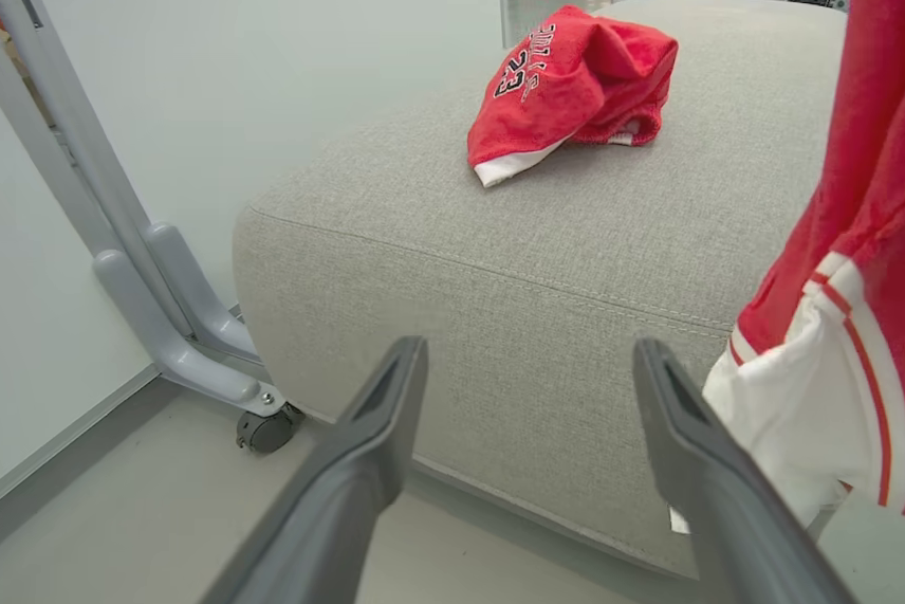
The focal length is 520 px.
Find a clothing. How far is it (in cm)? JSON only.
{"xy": [578, 88], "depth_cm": 34.6}
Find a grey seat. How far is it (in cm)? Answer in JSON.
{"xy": [611, 250], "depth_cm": 33.8}
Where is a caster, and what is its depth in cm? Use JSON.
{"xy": [263, 429], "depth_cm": 62.3}
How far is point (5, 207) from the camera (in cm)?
48.9
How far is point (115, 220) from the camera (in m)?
0.587
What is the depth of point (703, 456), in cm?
7.7
